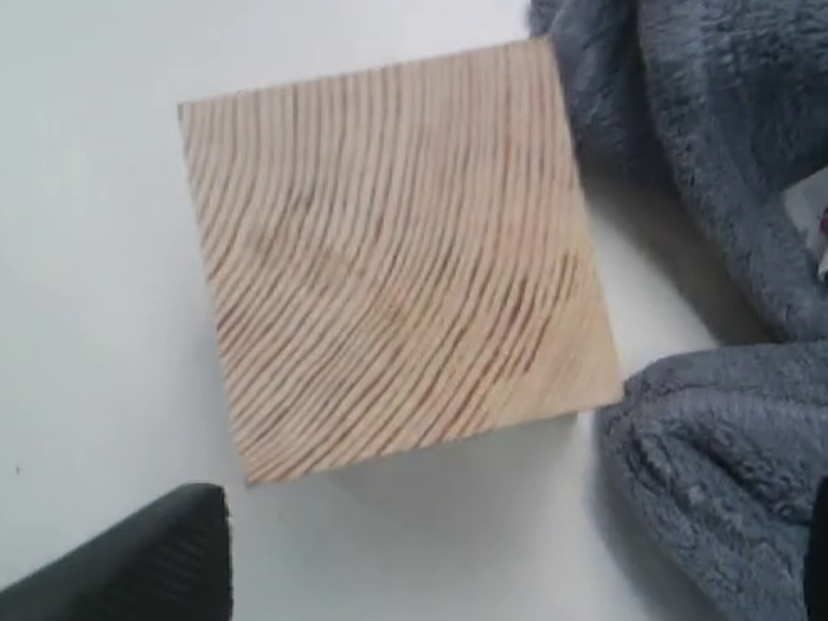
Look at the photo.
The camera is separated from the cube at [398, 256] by 17.0 centimetres.
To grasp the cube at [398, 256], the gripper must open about 7.8 centimetres.
